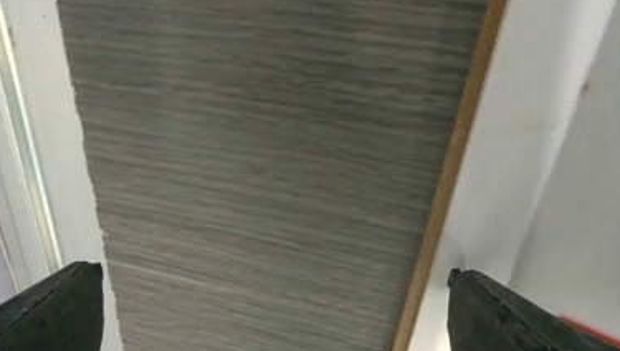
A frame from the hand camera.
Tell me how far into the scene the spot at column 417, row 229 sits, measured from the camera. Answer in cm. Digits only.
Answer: 16.1
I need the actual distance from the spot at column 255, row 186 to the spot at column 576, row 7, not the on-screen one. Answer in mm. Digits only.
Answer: 82
